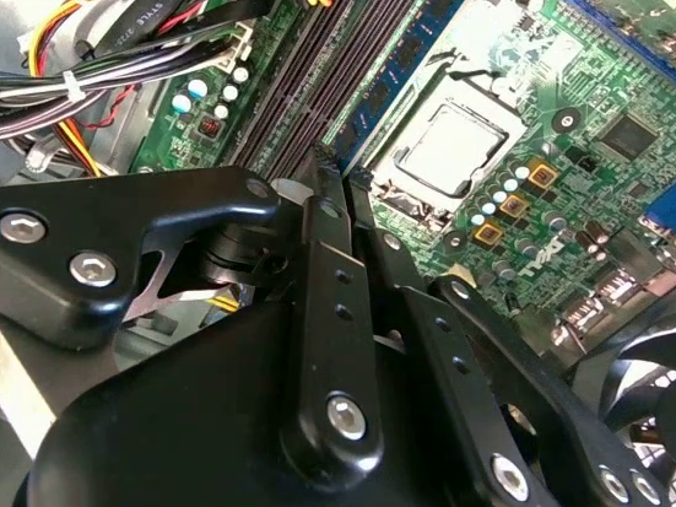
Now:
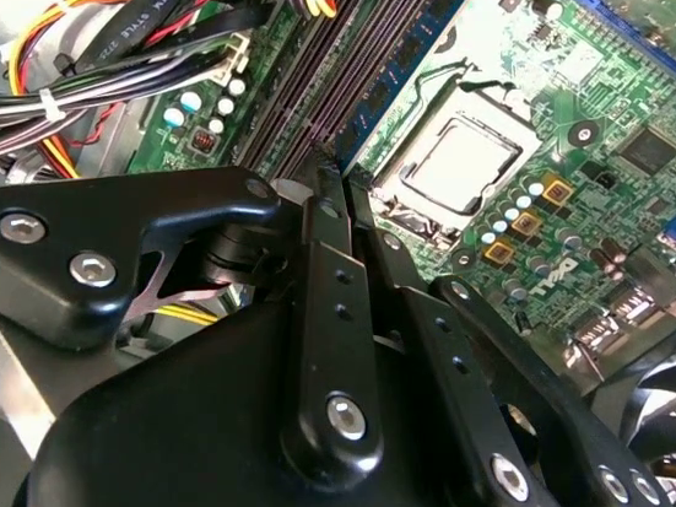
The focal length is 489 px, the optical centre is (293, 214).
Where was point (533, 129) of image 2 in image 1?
[518, 116]
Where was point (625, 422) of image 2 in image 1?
[604, 394]
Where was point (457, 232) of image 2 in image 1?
[448, 214]
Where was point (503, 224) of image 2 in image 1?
[492, 206]
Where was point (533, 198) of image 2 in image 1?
[519, 181]
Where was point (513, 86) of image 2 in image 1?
[499, 75]
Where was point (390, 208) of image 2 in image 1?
[385, 190]
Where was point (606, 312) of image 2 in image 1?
[592, 293]
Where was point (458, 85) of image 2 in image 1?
[447, 73]
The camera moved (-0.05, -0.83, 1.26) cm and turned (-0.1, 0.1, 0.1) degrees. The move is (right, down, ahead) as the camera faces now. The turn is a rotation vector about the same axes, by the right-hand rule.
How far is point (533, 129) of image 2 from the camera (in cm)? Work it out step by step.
Match in image 1: (518, 116)
Lens distortion: small
With the camera's turn undone = (518, 116) rotated by (0.1, -0.1, -0.1) degrees = (517, 115)
Shift in x = 517 - 533 = -16 px
Pixels from centre = 517 - 293 = 224 px
Depth = (focal length * move right - pixels from centre * move ahead) / shift = (489 * (-0.05) - 224 * 1.26) / (-16) = (-24.45 - 282.24) / (-16) = -306.69 / (-16) = 19.2 cm
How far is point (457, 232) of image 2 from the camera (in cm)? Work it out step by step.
Match in image 1: (448, 214)
Lens distortion: small
With the camera's turn undone = (448, 214) rotated by (0.1, -0.1, -0.1) degrees = (447, 213)
Shift in y = 213 - 232 = -19 px
Pixels from centre = 213 - 214 = -1 px
Depth = (focal length * move down - pixels from centre * move ahead) / shift = (489 * (-0.83) - (-1) * 1.26) / (-19) = (-405.87 - (-1.26)) / (-19) = -404.61 / (-19) = 21.3 cm
